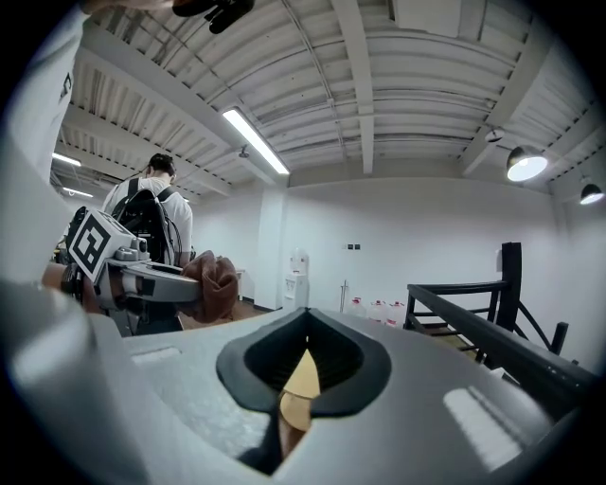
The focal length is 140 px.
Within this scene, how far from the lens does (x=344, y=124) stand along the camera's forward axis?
53.27 inches

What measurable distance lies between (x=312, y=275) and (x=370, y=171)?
1.762 m

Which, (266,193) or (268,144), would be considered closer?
(268,144)

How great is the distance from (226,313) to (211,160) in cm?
284.8

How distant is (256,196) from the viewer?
272.8 centimetres

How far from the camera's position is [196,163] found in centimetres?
210.2

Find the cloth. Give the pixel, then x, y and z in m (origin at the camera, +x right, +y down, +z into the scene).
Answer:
(217, 283), at (-0.099, 0.049, 0.137)

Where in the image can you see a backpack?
(152,213)

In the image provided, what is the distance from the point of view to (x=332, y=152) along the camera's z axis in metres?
1.837

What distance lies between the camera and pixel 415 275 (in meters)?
1.574

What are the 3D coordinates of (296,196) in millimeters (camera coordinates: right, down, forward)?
(-184, -718, 2357)

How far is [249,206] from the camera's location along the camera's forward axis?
9.081ft

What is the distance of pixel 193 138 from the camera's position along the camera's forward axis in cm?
151.0

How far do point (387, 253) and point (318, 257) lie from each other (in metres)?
0.985

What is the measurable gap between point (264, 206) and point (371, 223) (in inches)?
70.09

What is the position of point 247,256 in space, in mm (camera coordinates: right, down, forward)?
(-1169, 337, 2646)

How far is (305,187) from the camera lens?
2335 mm

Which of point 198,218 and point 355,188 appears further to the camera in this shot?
point 198,218

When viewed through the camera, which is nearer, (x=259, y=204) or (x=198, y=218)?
(x=259, y=204)
